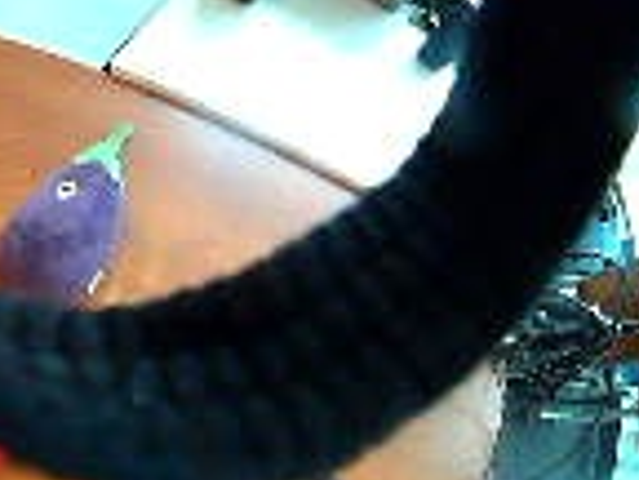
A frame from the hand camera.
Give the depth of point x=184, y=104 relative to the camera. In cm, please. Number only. 35
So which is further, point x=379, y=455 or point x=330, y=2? point x=330, y=2
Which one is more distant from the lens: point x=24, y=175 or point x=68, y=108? point x=68, y=108
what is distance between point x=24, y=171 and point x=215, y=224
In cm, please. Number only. 20
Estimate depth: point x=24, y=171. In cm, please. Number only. 24
